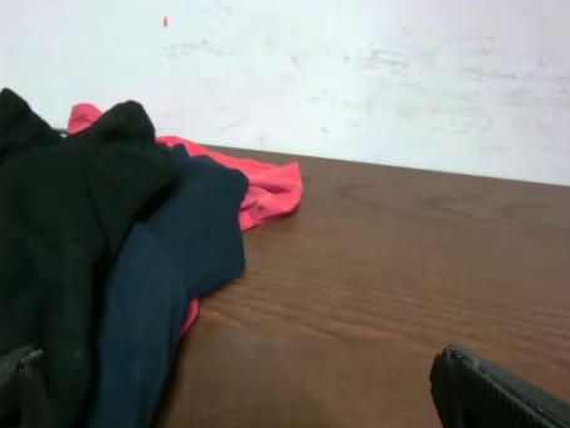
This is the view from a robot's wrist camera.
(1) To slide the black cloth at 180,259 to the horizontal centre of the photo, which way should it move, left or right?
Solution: right
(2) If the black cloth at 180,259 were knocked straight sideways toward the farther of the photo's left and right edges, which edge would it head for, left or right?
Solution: right
